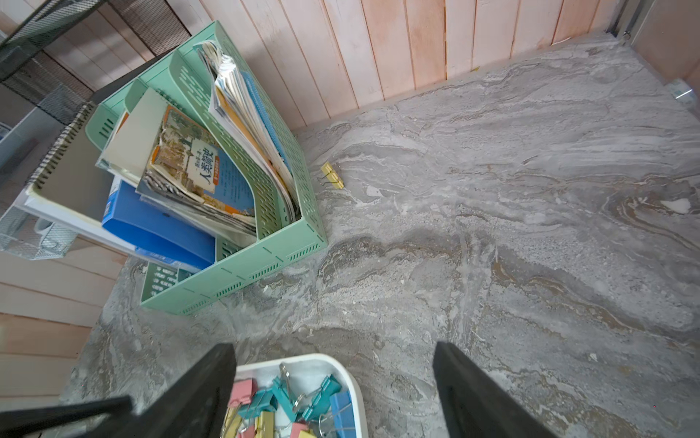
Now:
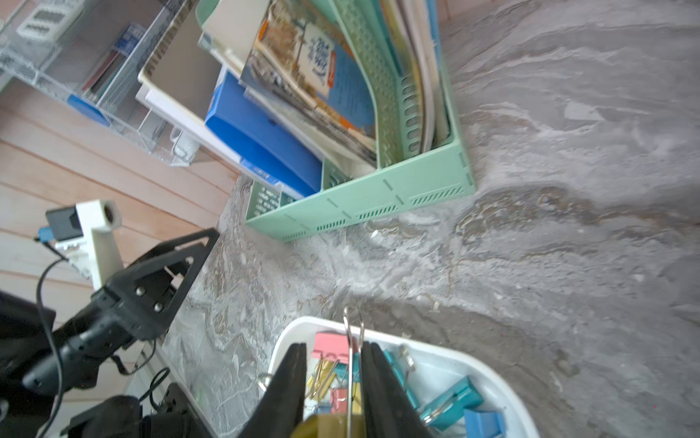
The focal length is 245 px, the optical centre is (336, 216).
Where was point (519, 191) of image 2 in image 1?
[350, 241]
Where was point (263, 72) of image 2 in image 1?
[157, 185]
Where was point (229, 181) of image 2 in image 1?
[114, 266]
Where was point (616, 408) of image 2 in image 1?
[399, 357]
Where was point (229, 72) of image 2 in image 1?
[124, 182]
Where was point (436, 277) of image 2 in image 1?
[309, 310]
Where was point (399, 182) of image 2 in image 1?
[275, 247]
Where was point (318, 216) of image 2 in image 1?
[216, 284]
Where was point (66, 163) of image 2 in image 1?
out of view
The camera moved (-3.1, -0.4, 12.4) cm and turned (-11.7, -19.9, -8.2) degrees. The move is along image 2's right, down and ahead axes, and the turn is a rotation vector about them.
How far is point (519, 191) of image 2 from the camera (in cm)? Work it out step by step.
Same point in image 1: (350, 241)
Lens distortion: small
Corrected for the turn = (350, 241) rotated by (11.7, 19.9, 8.2) degrees = (440, 199)
Shift in x = 440 − 519 = -79 px
Pixels from centre = 440 − 336 = 104 px
Depth = (focal length × move right − pixels from centre × move ahead) / shift = (245 × (-3.1) − 104 × 12.4) / (-79) = (-759.5 − 1289.6) / (-79) = -2049.1 / (-79) = 25.9 cm
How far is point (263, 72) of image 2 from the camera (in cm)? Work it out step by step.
Same point in image 1: (157, 185)
Lens distortion: small, but non-square pixels can throw off triangulation
Estimated depth ≈ 22.9 cm
